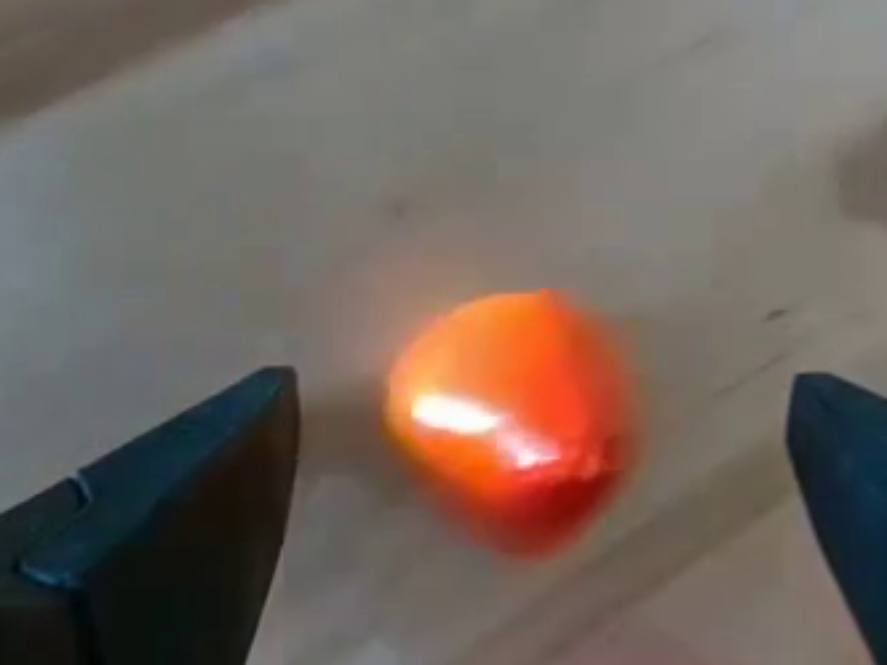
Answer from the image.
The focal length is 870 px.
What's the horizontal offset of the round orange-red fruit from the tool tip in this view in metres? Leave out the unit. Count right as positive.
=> -0.004
